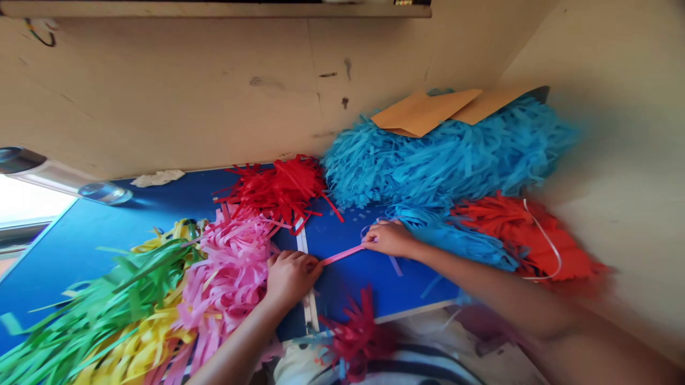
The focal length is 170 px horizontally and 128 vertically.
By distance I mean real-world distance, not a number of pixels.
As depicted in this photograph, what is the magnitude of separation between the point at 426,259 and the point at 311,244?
0.245 meters

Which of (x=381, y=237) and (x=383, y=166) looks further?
(x=383, y=166)

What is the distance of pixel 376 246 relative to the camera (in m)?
0.344

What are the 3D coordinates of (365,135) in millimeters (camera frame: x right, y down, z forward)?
(44, -179, 403)

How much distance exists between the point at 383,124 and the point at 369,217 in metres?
0.308

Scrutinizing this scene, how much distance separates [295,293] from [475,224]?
43.2cm

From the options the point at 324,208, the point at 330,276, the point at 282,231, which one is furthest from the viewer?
the point at 324,208

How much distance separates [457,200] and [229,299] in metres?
0.555

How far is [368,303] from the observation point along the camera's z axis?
0.312 m

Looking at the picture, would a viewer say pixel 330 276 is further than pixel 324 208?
No

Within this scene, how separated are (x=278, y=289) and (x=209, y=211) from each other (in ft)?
1.136

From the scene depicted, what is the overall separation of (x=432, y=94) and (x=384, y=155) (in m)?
0.280

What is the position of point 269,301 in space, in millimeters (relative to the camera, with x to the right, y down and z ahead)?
(-126, 235, 273)

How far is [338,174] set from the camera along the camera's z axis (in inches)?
18.18

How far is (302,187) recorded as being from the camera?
1.487 feet

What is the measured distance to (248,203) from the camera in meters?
0.440

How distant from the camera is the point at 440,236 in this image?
392 millimetres

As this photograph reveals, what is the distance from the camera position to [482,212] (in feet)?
1.368

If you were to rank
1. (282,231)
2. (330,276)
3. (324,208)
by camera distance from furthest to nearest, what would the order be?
(324,208)
(282,231)
(330,276)

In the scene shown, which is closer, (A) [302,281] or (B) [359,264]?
(A) [302,281]

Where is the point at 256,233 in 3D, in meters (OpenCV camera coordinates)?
(-0.196, 0.119, 0.367)

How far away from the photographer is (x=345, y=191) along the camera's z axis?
0.461 metres

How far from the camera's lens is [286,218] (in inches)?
17.17
